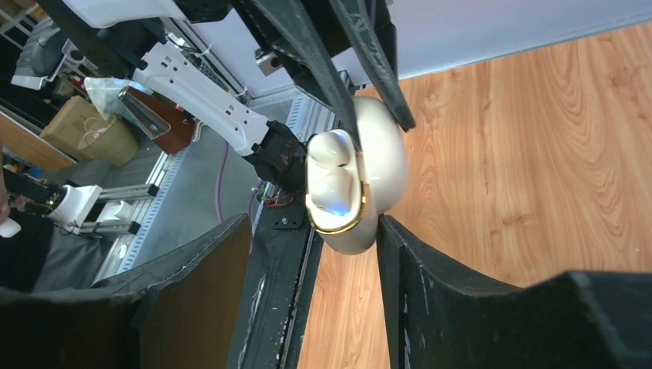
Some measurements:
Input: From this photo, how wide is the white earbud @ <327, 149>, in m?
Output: It measures about 0.015 metres.
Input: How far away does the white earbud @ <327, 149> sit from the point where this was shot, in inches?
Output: 5.1 inches from the camera.
